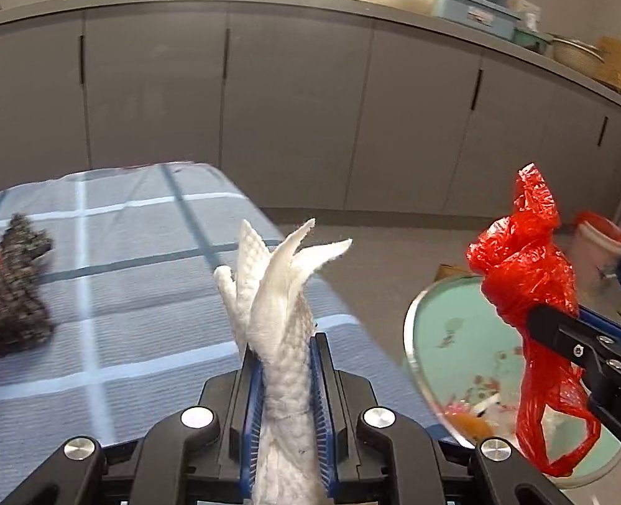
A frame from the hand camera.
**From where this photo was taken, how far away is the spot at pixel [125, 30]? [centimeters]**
Roughly 85.3 cm from the viewpoint.

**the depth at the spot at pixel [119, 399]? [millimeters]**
Approximately 181 mm.

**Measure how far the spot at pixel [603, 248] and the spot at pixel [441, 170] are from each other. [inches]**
That's roughly 27.6 in.

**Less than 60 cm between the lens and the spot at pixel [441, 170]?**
No

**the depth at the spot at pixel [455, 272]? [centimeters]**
The spot at pixel [455, 272] sits about 93.0 cm away.

